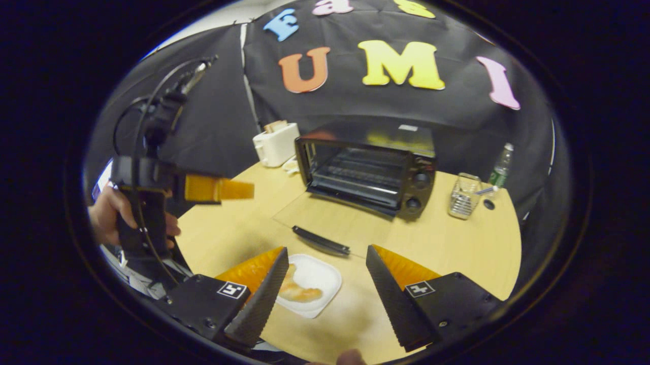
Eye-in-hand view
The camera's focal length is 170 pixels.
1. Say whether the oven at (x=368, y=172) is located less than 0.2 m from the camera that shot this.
No.
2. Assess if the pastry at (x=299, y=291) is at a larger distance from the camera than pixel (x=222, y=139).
No.
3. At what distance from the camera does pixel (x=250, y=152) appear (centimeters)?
I'd say 95.6 cm.
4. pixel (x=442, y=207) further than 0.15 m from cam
Yes.
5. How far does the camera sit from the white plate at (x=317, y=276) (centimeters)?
27.5 cm from the camera.
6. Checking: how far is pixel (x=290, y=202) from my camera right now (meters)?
Approximately 0.483 m.
